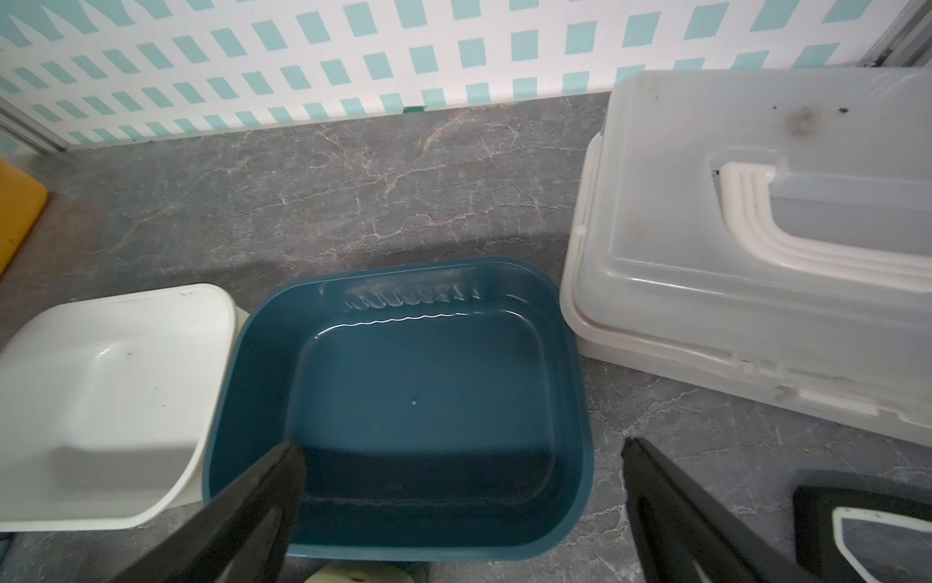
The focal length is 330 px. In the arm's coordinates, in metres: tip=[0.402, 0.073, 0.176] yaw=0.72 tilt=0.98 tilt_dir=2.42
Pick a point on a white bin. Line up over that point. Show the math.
White bin: at (111, 369)
Spot straight below the gripper: (501, 472)
Error right in the image ≈ -0.404 m
Error up in the image ≈ 0.086 m
Image right, in the arm's axes = (cos(yaw), sin(yaw)) = (cos(0.72), sin(0.72)) = (0.752, 0.659)
Image up, in the arm's axes = (-sin(yaw), cos(yaw)) = (-0.659, 0.752)
Move = error right × image right + error up × image up = -0.404 × (0.752, 0.659) + 0.086 × (-0.659, 0.752) = (-0.360, -0.202) m
Target = tip + move = (0.402, 0.073) + (-0.360, -0.202) = (0.042, -0.129) m
Distance to move = √((-0.360)² + (-0.202)²) = 0.413 m
Lined up already (within 0.02 m)? 0.413 ≥ 0.02, so no
